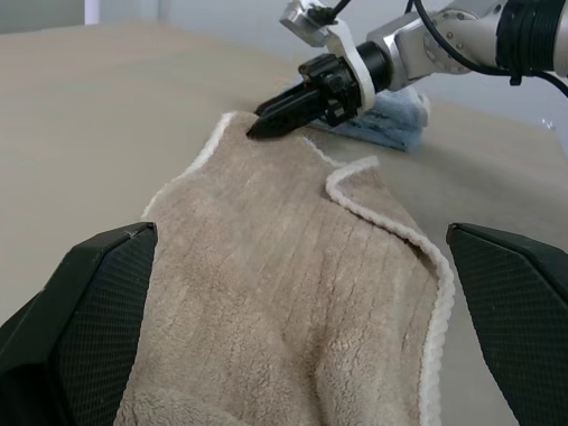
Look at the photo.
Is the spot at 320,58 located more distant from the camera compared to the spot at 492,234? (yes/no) yes
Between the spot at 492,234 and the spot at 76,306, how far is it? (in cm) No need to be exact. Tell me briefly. ~8 cm
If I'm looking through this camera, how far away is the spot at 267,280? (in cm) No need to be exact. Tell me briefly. I'd say 24 cm.
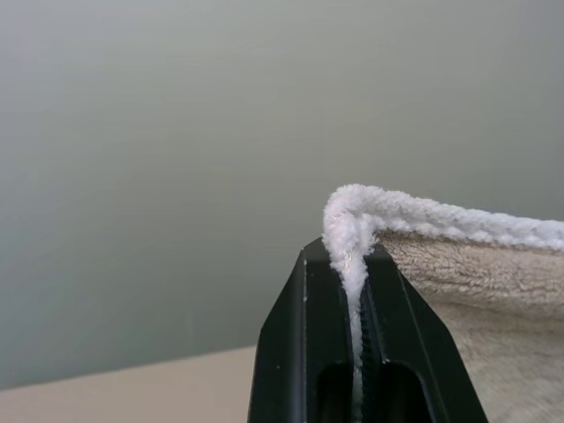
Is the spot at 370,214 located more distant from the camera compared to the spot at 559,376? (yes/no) no
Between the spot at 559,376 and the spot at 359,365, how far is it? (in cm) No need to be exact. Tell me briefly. ~8 cm
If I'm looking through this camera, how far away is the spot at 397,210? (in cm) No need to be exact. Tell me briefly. I'd say 9 cm.
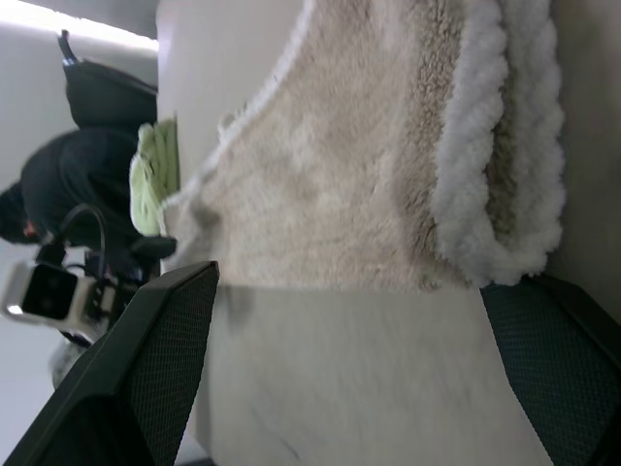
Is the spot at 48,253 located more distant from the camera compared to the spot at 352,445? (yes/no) yes
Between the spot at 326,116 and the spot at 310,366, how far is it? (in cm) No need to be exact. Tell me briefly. ~12 cm
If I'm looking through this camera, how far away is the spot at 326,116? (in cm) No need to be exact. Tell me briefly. I'd say 15 cm.
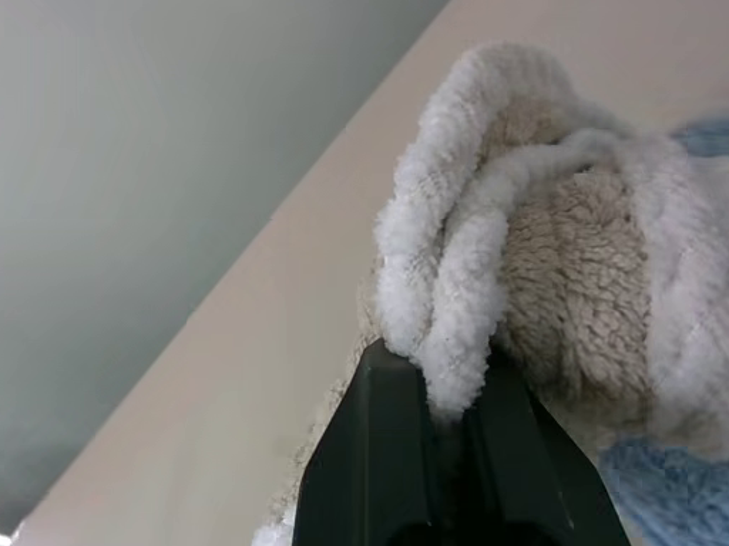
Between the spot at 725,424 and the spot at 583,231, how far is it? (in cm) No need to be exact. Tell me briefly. ~3 cm
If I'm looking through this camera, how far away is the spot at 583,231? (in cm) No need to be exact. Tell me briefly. I'd say 8 cm.
